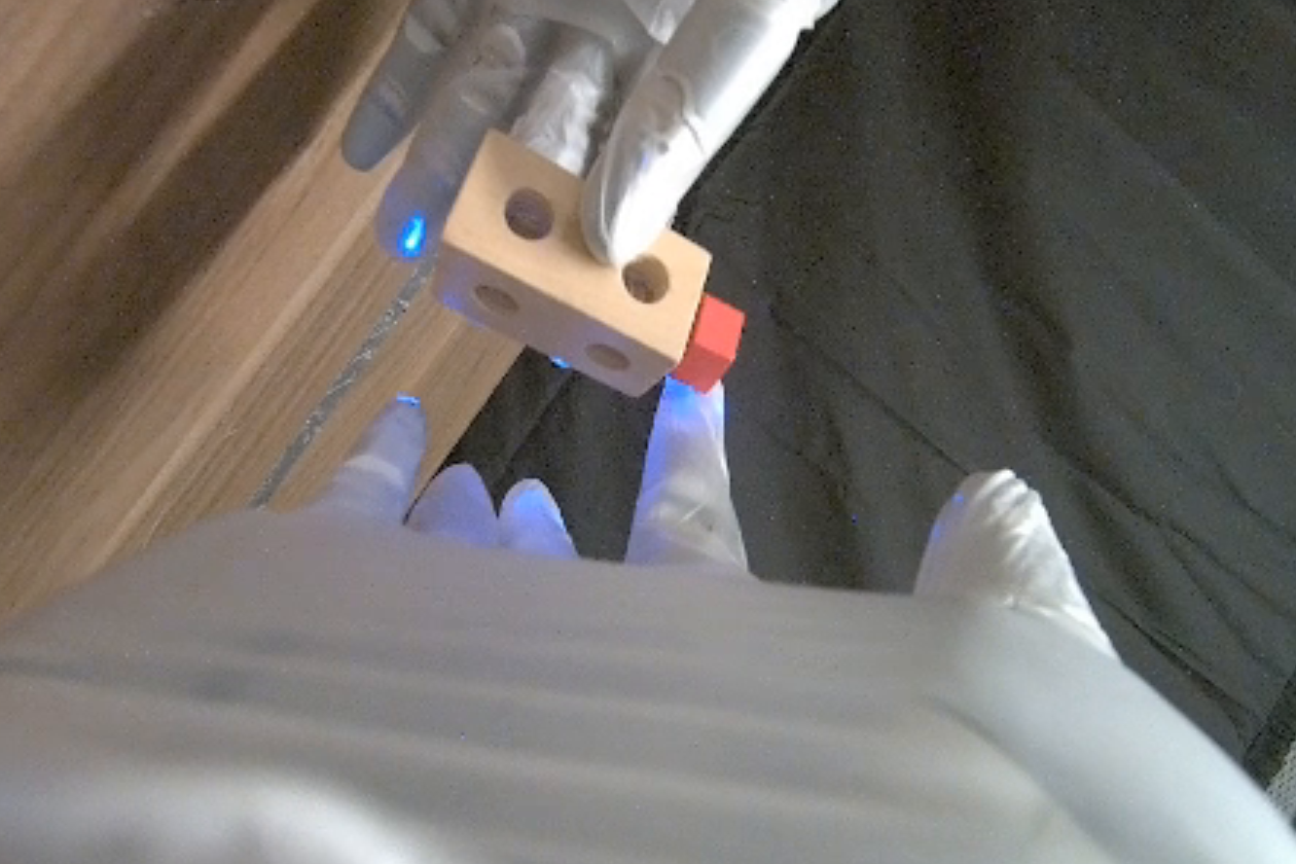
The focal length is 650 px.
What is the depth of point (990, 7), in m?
0.715
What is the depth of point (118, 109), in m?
0.183
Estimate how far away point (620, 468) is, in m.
0.650
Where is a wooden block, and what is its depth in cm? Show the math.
Location: (602, 316)
Edge pixels: (453, 210), (690, 329)
Size in the image = sqrt((690 - 453)^2 + (329 - 210)^2) = 265 px
Real size ≈ 6.1 cm
Distance from the camera = focal length * real size / size in the image = 650 * 6.1 / 265 = 15.0 cm
